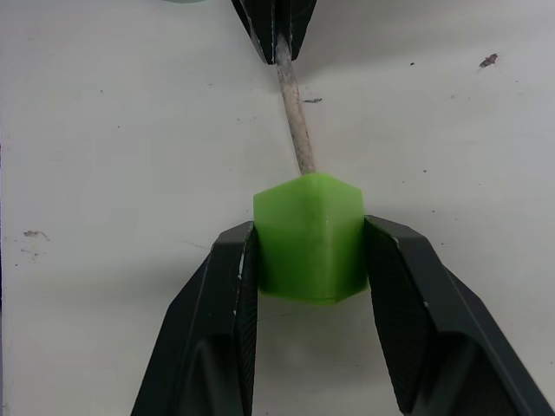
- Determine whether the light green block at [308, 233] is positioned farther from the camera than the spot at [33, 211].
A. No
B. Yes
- A
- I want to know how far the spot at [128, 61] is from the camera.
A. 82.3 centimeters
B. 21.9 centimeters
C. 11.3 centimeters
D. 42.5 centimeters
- C
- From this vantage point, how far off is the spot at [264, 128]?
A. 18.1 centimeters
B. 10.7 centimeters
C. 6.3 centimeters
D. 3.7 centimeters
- B
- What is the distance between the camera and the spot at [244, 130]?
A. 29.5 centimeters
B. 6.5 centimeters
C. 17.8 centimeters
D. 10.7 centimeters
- D
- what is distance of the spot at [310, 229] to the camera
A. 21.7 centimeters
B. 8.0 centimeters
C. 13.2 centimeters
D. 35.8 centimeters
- B
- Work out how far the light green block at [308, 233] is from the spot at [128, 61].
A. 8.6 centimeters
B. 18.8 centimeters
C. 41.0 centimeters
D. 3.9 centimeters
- A
